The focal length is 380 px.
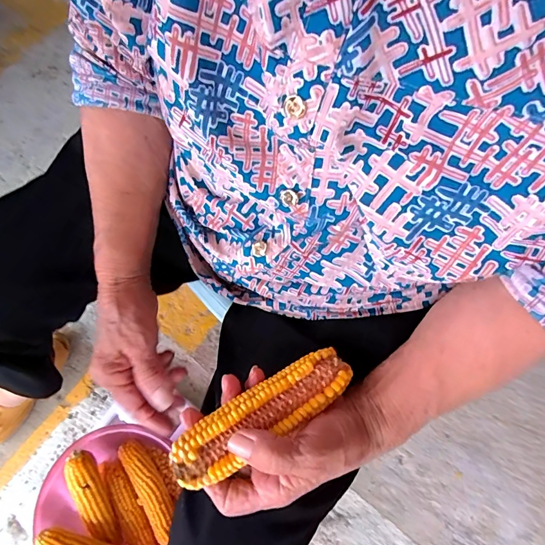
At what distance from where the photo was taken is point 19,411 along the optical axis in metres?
0.693

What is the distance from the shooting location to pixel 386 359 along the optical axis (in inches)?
12.68

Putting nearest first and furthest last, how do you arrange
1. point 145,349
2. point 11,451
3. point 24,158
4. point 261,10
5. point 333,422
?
point 261,10 → point 333,422 → point 145,349 → point 11,451 → point 24,158

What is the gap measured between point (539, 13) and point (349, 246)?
0.535ft

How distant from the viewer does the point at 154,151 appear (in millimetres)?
335

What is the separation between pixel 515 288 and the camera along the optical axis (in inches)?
10.79

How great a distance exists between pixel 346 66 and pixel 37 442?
2.750 ft

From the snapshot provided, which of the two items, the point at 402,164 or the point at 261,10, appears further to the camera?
the point at 402,164

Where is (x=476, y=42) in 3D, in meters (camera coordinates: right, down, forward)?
(0.083, -0.094, 0.161)

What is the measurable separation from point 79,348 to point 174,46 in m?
0.737

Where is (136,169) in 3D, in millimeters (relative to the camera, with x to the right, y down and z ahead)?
(-118, -88, 324)

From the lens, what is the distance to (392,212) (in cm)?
22.4

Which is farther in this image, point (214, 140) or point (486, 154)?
point (214, 140)

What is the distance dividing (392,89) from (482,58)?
1.56 inches

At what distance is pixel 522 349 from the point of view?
274 millimetres

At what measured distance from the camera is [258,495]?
268 mm

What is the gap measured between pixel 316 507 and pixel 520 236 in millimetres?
253

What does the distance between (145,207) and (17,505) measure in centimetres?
69.8

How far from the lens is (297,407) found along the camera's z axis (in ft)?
0.915

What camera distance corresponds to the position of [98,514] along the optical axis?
581 mm

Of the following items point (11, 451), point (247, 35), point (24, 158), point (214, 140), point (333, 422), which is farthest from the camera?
point (24, 158)

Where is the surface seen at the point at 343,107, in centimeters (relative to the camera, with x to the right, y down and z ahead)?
(3.5, -8.2, 19.1)

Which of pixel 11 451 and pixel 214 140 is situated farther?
pixel 11 451
